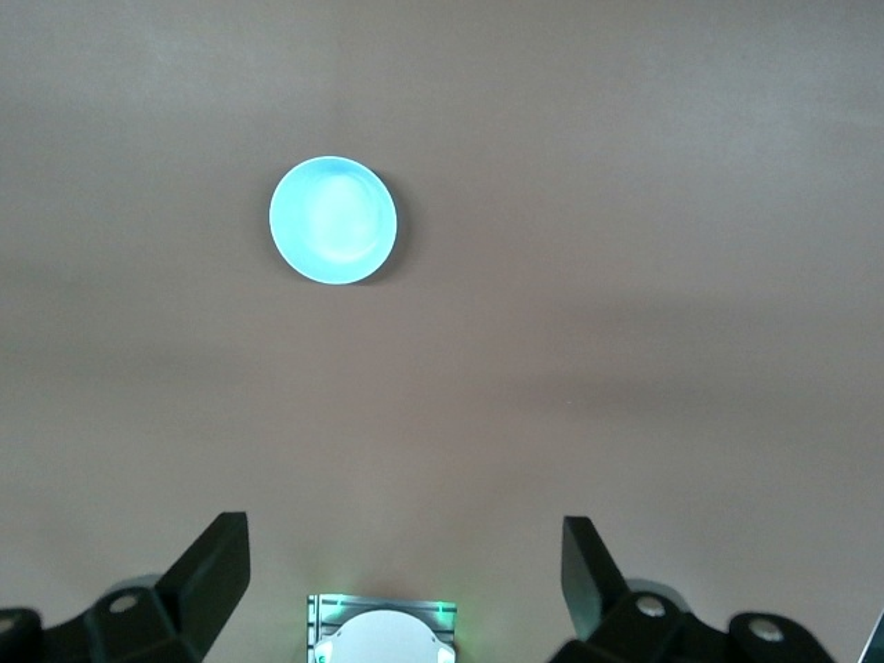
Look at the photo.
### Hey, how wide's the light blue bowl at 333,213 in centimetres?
11.9

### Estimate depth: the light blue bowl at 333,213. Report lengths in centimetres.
54.4

